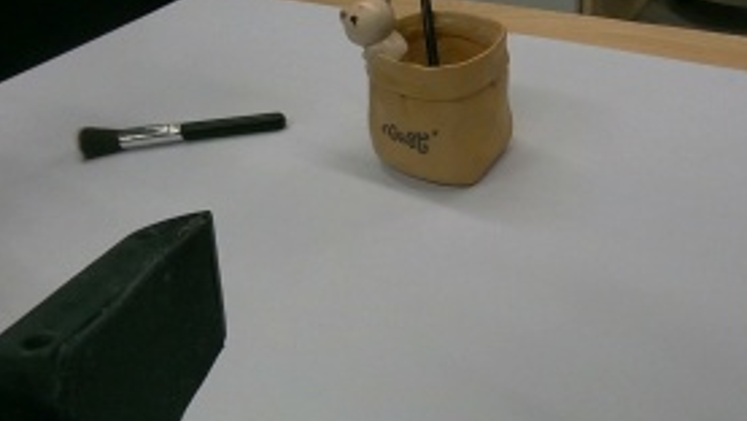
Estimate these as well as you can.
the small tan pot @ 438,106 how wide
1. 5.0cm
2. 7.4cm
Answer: 2
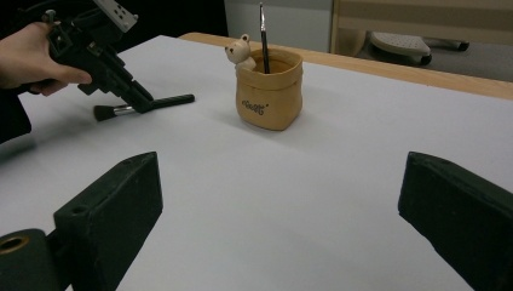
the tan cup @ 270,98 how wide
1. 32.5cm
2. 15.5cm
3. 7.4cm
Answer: 3
